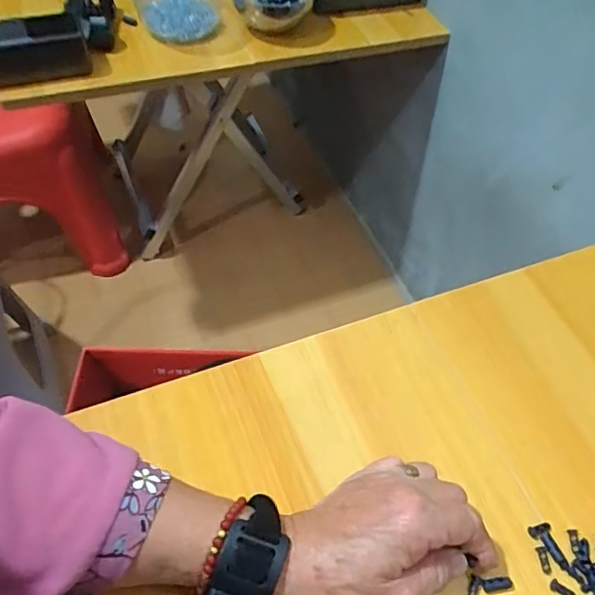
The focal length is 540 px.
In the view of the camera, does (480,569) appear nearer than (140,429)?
Yes

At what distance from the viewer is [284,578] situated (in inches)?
12.03

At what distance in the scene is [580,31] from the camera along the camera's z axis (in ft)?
1.989

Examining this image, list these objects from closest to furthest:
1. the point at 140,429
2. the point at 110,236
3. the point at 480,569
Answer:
the point at 480,569 → the point at 140,429 → the point at 110,236

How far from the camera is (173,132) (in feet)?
4.091

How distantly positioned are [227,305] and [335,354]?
64.0 centimetres

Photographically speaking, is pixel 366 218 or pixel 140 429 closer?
pixel 140 429

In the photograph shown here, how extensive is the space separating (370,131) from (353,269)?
11.88 inches

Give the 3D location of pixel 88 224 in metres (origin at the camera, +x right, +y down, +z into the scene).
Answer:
(-0.402, -0.139, 1.068)

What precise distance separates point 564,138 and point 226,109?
1.706 feet

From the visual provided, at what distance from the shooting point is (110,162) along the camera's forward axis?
1223 millimetres

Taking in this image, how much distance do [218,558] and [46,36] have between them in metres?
0.577

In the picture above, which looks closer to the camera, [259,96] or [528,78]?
[528,78]

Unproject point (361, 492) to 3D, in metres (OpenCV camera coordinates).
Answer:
(0.041, 0.123, 0.339)

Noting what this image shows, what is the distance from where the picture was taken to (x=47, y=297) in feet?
3.434

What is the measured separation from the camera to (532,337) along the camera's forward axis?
1.537ft

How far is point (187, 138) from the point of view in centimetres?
125.7

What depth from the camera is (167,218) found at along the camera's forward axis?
43.01 inches

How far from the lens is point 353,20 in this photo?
30.57 inches

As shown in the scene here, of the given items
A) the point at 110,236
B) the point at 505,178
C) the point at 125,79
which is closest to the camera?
the point at 125,79

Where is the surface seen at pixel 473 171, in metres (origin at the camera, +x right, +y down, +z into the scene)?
(0.278, -0.199, 0.854)

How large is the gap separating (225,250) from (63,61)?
0.597 meters

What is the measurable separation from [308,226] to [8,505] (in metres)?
0.994
